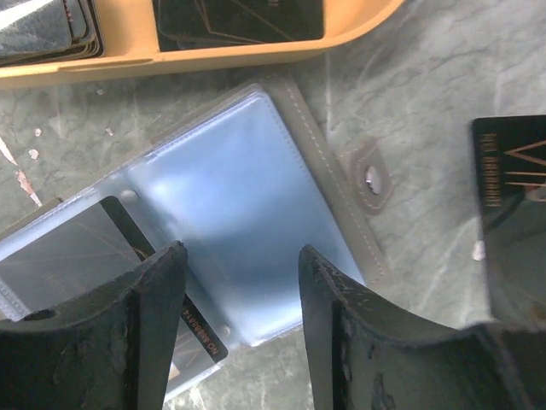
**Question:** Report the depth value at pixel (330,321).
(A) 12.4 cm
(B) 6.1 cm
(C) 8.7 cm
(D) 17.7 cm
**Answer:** C

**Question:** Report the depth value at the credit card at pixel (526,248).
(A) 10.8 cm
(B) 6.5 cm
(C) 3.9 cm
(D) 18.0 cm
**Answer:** A

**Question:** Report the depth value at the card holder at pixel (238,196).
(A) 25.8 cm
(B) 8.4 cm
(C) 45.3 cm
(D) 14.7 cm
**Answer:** D

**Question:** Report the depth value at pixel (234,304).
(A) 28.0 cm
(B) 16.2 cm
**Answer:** B

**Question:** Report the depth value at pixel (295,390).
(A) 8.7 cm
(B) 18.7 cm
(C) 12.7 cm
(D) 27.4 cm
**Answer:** B

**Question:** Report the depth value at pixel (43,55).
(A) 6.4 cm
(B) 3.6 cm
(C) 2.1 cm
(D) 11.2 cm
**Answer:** D

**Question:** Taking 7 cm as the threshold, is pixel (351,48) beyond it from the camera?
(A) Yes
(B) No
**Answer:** A

